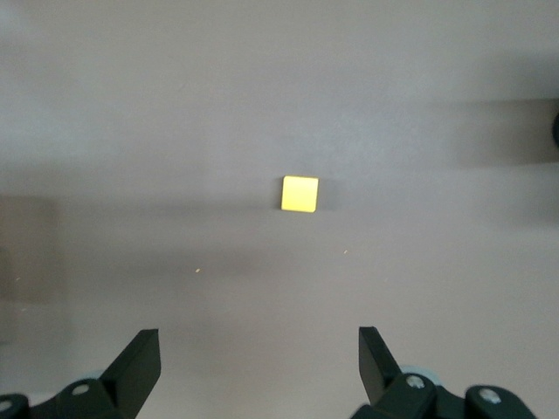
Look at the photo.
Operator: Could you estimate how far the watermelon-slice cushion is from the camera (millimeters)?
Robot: No watermelon-slice cushion in view, so I can't say.
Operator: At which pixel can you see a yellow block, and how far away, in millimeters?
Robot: (300, 193), 500 millimeters
